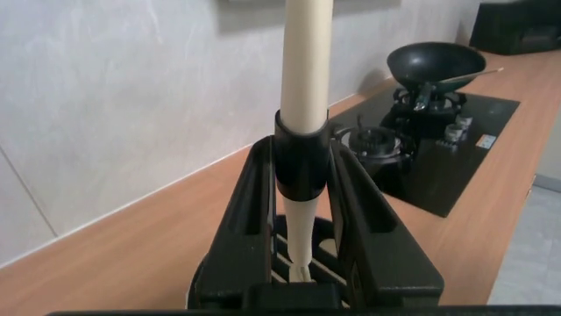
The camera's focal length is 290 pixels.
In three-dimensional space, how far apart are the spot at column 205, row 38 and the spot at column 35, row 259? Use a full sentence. The 3D distance between the spot at column 205, row 38 and the spot at column 35, row 259 comes to 469 mm.
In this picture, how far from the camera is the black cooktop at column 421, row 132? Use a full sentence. The distance between the lens and the black cooktop at column 421, row 132 is 680 mm.
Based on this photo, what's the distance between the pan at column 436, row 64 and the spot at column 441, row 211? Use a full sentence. The distance separating the pan at column 436, row 64 and the spot at column 441, row 211 is roughly 546 mm.
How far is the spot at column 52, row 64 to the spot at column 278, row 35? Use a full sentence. Taking depth into account, the spot at column 52, row 64 and the spot at column 278, row 35 are 464 mm apart.
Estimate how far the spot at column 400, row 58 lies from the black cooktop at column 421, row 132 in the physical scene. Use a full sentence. The real-world distance between the black cooktop at column 421, row 132 and the spot at column 400, row 58 is approximately 278 mm.
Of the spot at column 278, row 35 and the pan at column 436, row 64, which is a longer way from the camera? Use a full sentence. Between the spot at column 278, row 35 and the pan at column 436, row 64, the object deeper in the scene is the pan at column 436, row 64.
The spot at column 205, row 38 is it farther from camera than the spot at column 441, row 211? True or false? true
